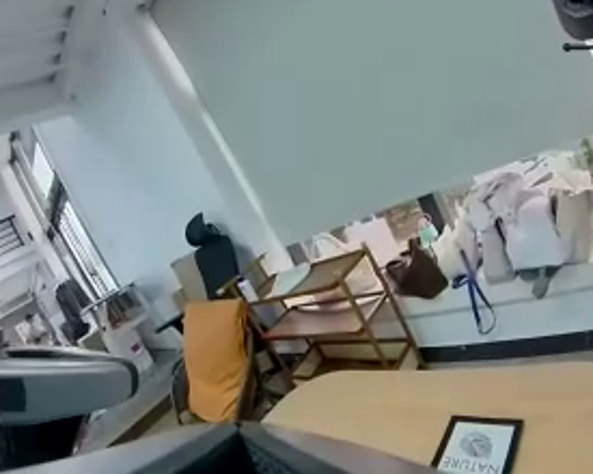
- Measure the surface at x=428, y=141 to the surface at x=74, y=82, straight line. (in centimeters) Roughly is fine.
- 257 cm
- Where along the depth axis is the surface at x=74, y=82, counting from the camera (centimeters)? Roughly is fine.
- 214 cm
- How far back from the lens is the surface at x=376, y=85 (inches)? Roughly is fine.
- 53 in
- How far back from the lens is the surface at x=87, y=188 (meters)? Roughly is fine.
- 2.81 m
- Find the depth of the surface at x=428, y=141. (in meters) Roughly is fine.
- 1.33 m
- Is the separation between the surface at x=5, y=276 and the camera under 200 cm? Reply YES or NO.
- NO
